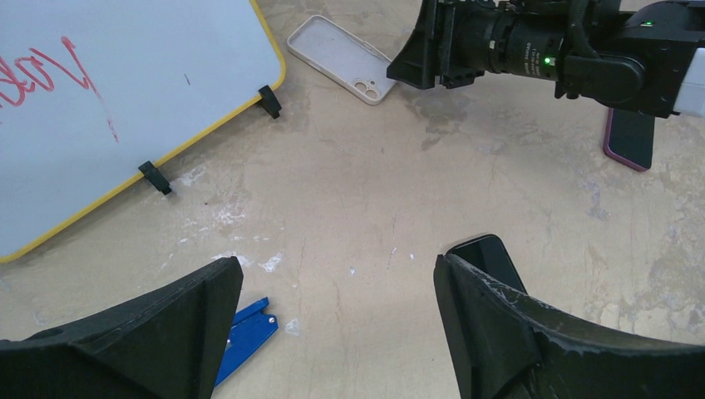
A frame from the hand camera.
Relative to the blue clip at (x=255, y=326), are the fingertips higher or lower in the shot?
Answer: higher
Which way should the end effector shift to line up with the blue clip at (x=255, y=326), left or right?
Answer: left
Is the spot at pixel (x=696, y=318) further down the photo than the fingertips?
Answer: yes
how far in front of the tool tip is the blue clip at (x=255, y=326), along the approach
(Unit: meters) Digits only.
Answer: 0.058
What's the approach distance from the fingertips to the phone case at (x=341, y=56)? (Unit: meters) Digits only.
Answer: 0.397
